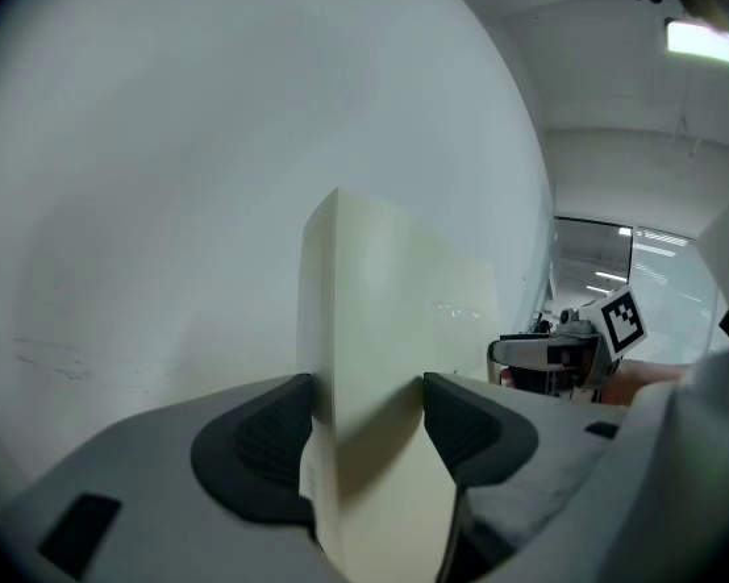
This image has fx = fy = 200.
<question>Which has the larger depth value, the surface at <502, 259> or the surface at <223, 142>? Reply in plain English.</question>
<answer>The surface at <502, 259> is the farther one.</answer>
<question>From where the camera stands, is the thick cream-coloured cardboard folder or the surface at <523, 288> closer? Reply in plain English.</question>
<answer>That's the thick cream-coloured cardboard folder.</answer>
